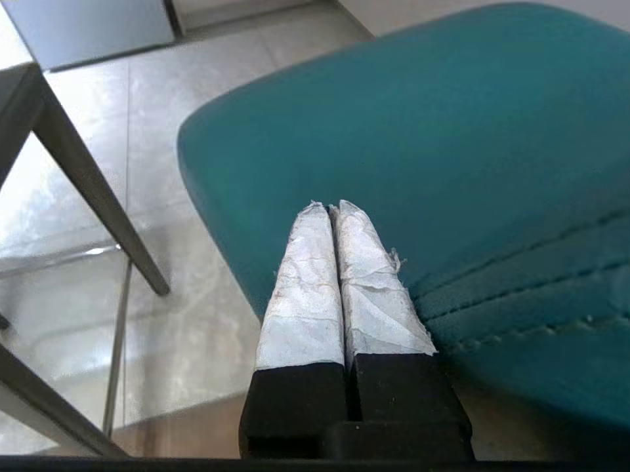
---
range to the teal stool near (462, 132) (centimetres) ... 31.5
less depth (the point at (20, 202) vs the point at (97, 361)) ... point at (97, 361)
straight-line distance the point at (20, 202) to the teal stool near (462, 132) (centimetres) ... 146.2
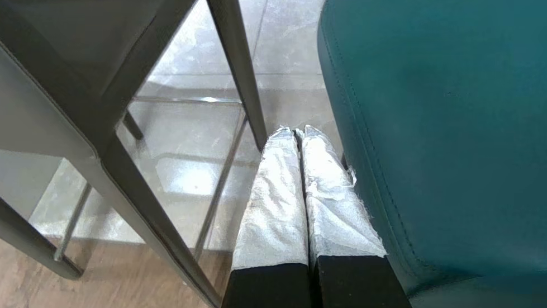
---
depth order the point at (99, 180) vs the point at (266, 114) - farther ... point at (266, 114)
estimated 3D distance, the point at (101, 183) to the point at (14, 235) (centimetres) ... 39.7
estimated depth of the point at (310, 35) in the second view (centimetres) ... 134.0
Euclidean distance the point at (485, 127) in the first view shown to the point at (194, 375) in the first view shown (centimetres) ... 77.2
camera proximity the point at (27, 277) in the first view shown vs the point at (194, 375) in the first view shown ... point at (194, 375) in the first view shown
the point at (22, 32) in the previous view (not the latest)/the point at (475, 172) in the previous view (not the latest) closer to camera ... point at (475, 172) in the previous view (not the latest)
